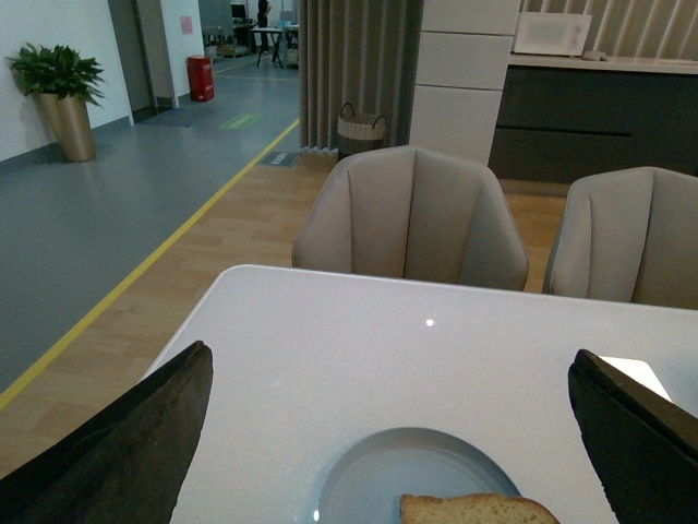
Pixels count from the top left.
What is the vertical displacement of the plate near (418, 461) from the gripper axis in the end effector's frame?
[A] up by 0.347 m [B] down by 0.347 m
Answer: B
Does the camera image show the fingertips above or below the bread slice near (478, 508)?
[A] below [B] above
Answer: B
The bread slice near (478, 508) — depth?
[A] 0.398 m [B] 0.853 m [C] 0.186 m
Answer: A
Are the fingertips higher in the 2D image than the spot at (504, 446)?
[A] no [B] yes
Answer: B
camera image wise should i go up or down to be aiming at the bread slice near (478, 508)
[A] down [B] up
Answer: A
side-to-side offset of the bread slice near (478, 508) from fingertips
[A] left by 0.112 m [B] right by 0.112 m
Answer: B
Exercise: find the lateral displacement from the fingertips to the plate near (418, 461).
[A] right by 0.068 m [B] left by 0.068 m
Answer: A
